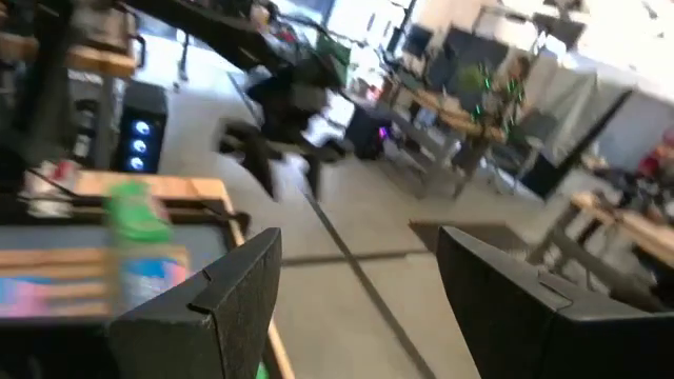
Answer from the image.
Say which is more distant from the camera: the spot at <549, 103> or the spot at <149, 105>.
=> spot at <549, 103>
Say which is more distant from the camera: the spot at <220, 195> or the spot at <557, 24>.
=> spot at <557, 24>
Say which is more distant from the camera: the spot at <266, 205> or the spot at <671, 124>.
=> spot at <671, 124>
